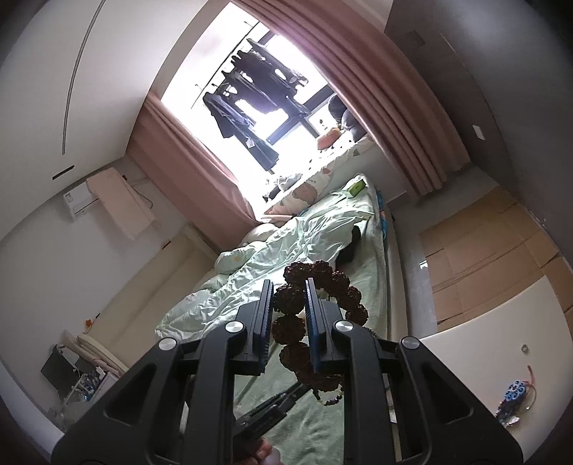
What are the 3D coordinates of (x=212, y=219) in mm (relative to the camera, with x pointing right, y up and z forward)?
(-796, 117, 2262)

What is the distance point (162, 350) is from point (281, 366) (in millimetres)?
687

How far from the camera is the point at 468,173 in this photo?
4.004ft

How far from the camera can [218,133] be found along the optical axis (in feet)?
7.68

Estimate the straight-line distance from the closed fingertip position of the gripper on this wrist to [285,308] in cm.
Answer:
1.2

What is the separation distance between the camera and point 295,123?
98.59 inches

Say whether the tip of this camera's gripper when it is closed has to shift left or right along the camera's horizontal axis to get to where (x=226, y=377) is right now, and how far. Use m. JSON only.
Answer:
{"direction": "left", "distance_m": 0.021}

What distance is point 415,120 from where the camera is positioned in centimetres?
119.6

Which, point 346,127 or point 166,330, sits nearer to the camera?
point 166,330

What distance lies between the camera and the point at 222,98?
2.10 meters

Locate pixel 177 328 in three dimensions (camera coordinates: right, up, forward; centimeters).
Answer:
(-73.6, -66.3, 124.6)

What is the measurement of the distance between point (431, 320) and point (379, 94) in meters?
1.36

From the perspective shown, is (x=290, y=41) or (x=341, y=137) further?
(x=341, y=137)

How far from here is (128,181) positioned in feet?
7.37

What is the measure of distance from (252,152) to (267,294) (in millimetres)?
2341

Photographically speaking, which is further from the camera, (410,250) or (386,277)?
(410,250)

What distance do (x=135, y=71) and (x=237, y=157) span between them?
1623mm

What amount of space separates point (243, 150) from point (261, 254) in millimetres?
1682

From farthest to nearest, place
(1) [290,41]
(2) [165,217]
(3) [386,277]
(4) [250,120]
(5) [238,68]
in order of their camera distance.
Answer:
(2) [165,217] > (4) [250,120] > (5) [238,68] > (1) [290,41] > (3) [386,277]

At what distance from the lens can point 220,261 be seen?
1729 millimetres

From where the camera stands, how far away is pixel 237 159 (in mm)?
2554

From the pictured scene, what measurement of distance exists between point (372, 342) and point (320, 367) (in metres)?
0.02

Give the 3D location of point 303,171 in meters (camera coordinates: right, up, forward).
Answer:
(0.172, 0.602, 2.225)

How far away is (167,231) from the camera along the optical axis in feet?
7.96

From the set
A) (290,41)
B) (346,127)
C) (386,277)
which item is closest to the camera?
(386,277)

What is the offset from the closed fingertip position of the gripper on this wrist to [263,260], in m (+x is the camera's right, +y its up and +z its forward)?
(-0.151, -0.151, 1.230)

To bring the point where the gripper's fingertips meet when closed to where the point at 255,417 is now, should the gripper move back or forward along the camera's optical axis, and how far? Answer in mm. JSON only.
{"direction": "forward", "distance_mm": 39}
